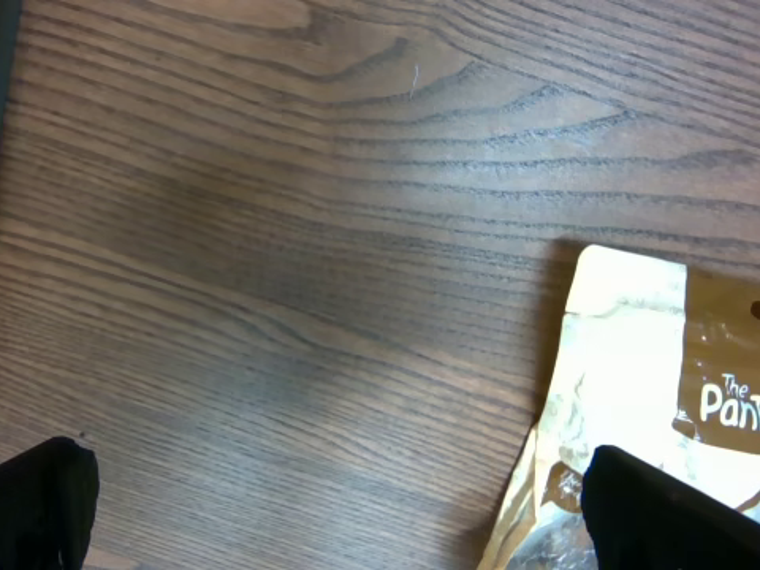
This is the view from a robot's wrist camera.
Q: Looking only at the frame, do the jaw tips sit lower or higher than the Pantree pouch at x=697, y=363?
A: lower
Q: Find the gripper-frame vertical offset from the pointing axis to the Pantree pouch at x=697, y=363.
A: down 1.6 inches
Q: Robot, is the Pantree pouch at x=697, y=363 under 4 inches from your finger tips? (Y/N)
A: N
